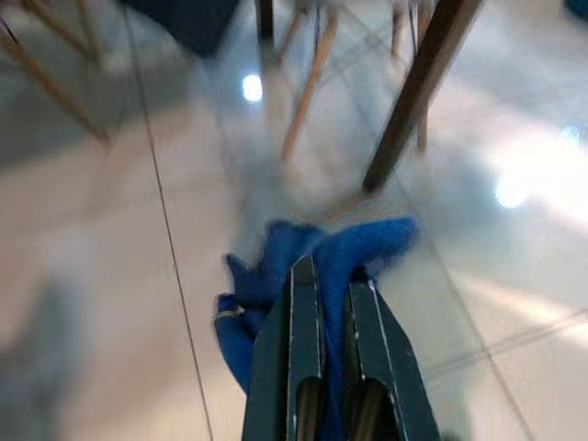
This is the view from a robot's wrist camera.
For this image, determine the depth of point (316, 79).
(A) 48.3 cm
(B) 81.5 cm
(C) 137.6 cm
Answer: B
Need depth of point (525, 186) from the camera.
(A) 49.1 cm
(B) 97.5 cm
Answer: B
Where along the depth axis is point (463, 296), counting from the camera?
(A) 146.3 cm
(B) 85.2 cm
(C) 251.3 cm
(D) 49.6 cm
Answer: B
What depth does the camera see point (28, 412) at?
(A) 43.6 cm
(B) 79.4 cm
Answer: B
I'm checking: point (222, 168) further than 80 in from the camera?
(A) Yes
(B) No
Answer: B
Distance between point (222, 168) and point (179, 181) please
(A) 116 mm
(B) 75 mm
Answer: A
